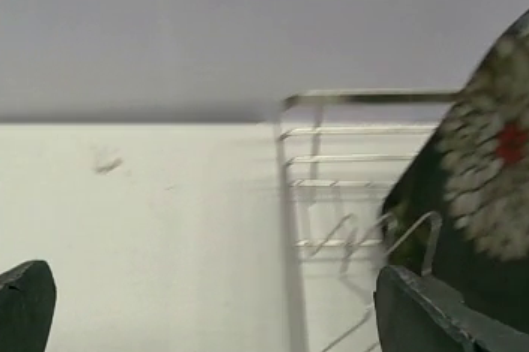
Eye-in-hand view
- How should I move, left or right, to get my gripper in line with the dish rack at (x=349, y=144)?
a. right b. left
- a
